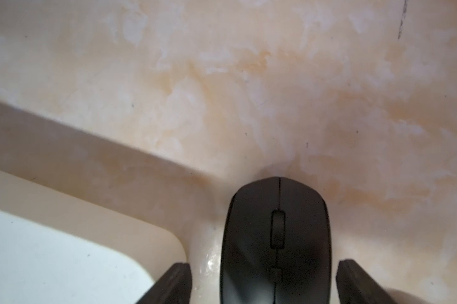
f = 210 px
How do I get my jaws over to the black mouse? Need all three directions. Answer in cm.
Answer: 0.6 cm to the right, 0.2 cm up and 0.2 cm forward
